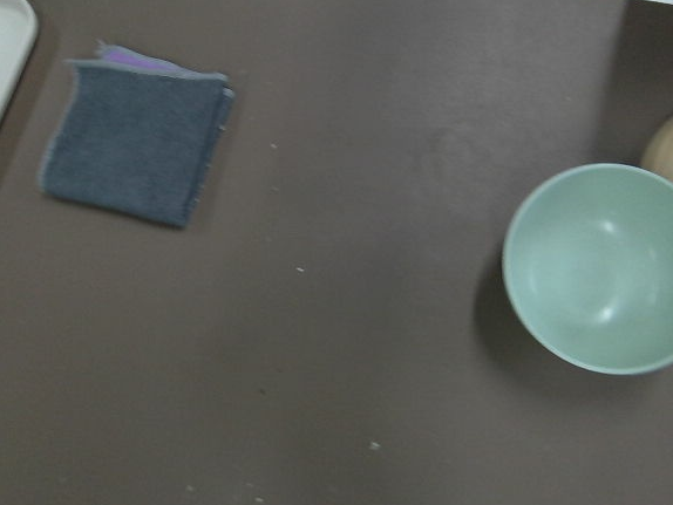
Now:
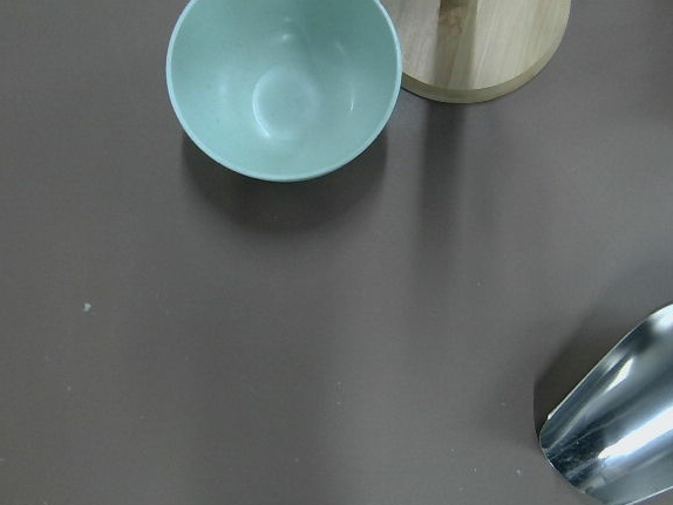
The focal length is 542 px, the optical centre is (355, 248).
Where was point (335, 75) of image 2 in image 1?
[632, 261]
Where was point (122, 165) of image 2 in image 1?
[416, 316]
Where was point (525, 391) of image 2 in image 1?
out of view
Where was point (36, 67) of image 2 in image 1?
[346, 216]
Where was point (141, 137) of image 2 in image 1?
[435, 292]
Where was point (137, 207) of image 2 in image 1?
[427, 358]
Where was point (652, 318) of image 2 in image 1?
out of view
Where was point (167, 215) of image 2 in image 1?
[454, 368]
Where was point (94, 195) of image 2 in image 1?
[388, 340]
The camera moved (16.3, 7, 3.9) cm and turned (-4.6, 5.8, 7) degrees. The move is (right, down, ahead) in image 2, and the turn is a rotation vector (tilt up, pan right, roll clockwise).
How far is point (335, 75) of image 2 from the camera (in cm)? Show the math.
Same point in image 1: (632, 261)
Lens distortion: small
With the camera's turn undone = (632, 261) rotated by (4.6, -5.8, -7) degrees = (564, 189)
Disparity in x = 564 - 335 = 229 px
Pixels from centre = 564 - 355 = 209 px
Depth = (focal length * move right - pixels from centre * move ahead) / disparity = (542 * 16.3 - 209 * 3.9) / 229 = (8834.6 - 815.1) / 229 = 8019.5 / 229 = 35.0 cm
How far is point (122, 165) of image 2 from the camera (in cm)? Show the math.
Same point in image 1: (416, 316)
Lens distortion: small
With the camera's turn undone = (416, 316) rotated by (4.6, -5.8, -7) degrees = (366, 267)
Disparity in x = 366 - 122 = 244 px
Pixels from centre = 366 - 355 = 11 px
Depth = (focal length * move right - pixels from centre * move ahead) / disparity = (542 * 16.3 - 11 * 3.9) / 244 = (8834.6 - 42.9) / 244 = 8791.7 / 244 = 36.0 cm
